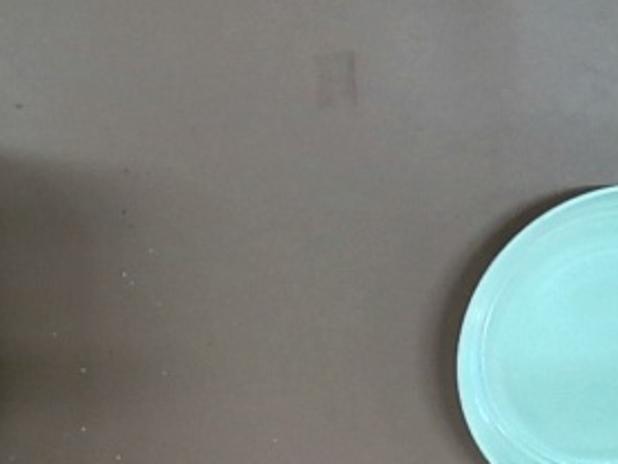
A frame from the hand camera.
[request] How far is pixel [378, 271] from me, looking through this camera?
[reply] 50.8 cm
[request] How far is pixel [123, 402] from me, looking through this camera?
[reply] 50.7 cm
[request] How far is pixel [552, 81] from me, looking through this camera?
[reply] 50.1 cm
